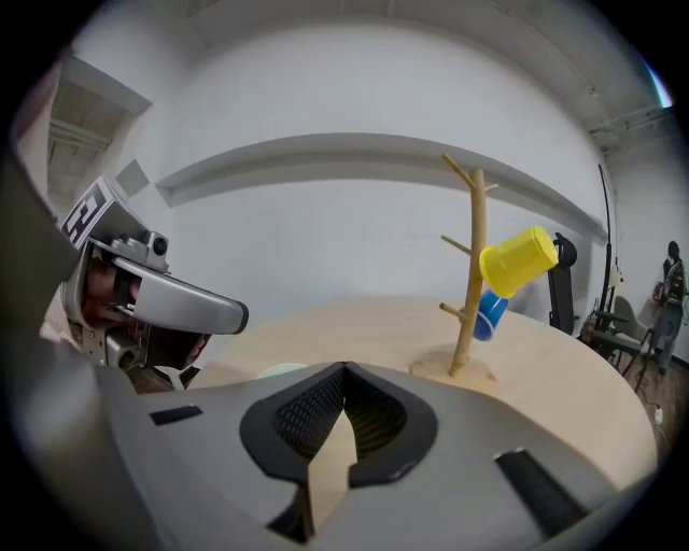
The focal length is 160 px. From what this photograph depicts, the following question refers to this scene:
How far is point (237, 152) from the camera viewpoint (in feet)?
2.050

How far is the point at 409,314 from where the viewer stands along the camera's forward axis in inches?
21.54

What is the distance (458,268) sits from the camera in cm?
80.4

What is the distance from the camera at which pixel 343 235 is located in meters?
0.796

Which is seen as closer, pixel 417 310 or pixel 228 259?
pixel 417 310

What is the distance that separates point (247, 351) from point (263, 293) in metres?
0.576

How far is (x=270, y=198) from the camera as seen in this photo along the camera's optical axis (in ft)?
2.539

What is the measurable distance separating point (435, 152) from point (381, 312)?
2.723ft

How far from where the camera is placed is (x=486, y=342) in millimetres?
319

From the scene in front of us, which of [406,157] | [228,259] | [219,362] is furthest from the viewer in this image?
[228,259]

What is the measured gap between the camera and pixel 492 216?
752 mm

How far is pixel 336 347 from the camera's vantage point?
36.4 centimetres

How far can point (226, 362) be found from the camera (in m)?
0.279

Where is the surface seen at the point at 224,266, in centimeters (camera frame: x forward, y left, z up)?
(83.3, 71.5, 6.6)

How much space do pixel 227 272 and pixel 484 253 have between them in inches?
43.38

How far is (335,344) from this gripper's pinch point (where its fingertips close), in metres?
0.290

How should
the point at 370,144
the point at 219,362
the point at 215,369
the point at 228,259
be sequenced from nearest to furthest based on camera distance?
the point at 215,369 < the point at 219,362 < the point at 370,144 < the point at 228,259

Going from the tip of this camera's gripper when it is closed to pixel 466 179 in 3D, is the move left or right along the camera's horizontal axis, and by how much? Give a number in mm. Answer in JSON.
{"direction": "right", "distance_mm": 168}

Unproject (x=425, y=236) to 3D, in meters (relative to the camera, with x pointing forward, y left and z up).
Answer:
(0.784, -0.419, 0.215)

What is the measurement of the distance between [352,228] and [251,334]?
631 millimetres

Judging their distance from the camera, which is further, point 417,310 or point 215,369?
point 417,310

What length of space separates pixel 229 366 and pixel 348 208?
2.542 feet

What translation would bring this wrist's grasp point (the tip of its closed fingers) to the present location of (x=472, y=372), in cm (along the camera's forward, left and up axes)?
(11.7, -23.5, -11.9)

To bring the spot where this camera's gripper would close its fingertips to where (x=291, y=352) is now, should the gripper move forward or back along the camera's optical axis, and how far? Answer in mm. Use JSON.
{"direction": "forward", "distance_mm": 232}

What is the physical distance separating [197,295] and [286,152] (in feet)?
3.059

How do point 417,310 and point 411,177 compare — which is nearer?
point 417,310

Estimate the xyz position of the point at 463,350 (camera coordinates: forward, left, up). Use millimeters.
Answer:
(214, -188, -116)
